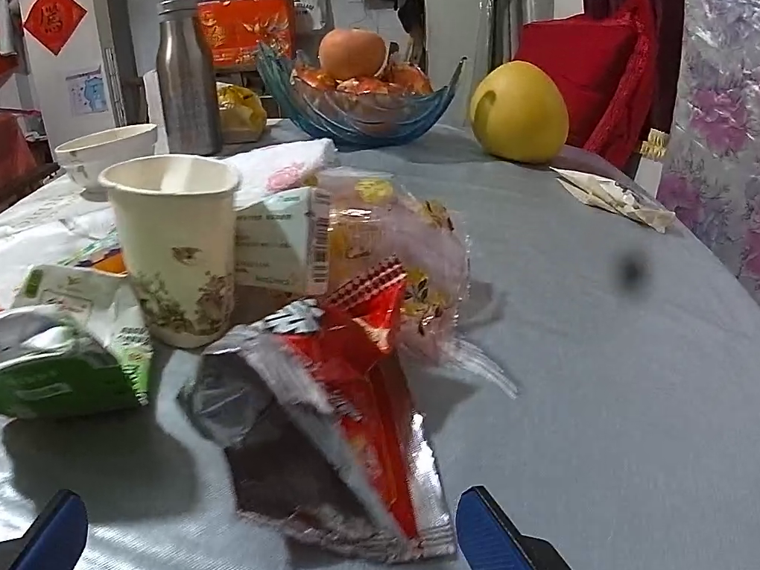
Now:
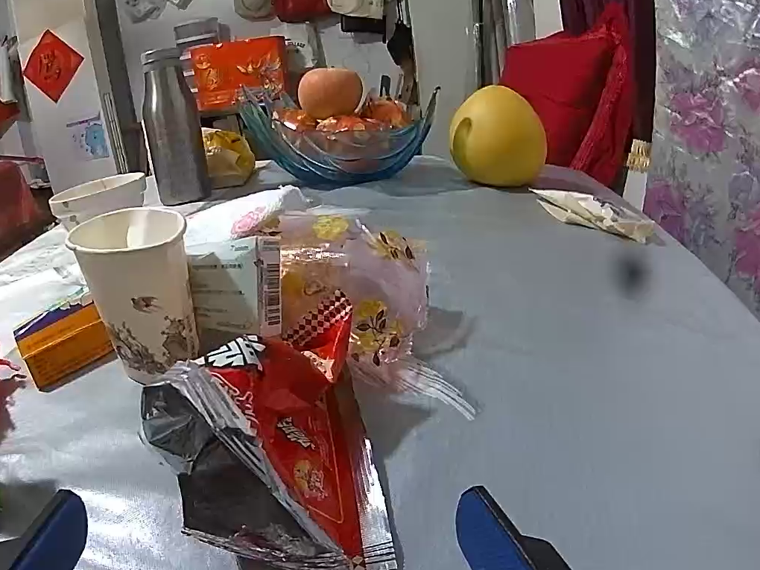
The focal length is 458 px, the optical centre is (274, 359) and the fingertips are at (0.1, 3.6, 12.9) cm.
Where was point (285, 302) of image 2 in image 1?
[331, 262]
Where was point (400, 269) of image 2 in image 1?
[444, 238]
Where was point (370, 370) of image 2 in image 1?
[412, 341]
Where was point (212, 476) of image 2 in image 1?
[258, 451]
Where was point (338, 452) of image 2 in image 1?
[386, 427]
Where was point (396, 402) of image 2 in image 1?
[439, 376]
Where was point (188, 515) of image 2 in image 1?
[238, 495]
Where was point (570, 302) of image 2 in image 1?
[597, 285]
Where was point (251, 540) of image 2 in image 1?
[304, 522]
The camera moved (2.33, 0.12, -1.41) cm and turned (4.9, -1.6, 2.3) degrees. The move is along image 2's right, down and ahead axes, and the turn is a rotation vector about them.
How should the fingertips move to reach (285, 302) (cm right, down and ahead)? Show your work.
Same point in image 1: (331, 262)
Lens distortion: small
Without the rotation = (331, 262) rotated by (-4.9, 1.6, -2.3) degrees = (340, 300)
Disparity in x = 340 - 285 = 55 px
Pixels from centre = 340 - 274 = 66 px
Depth = (focal length · move right - pixels from centre · move ahead) / disparity = (458 · 2.33 - 66 · (-1.41)) / 55 = (1067.14 - (-93.06)) / 55 = 1160.2 / 55 = 21.1 cm
Right of the camera = (x - centre x) · depth / focal length = (285 - 274) · 21.1 / 458 = 0.5 cm
Down from the camera = (y - centre y) · depth / focal length = (302 - 359) · 21.1 / 458 = -2.6 cm
From the fingertips = (right, down, depth) - fingertips = (0.5, -2.6, 21.1) - (0.1, 3.6, 12.9) = (0.4, -6.2, 8.2) cm
Would the fingertips close on that exact spot? no
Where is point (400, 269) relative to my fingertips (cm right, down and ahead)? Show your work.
Same point in image 1: (444, 238)
Lens distortion: too large to triangulate
Depth ≈ 23.0 cm
Right of the camera ≈ 6.6 cm
Down from the camera ≈ -4.7 cm
From the fingertips = (right, down, depth) - fingertips = (6.6, -4.7, 23.0) - (0.1, 3.6, 12.9) = (6.5, -8.3, 10.1) cm
Would the fingertips close on that exact spot? no
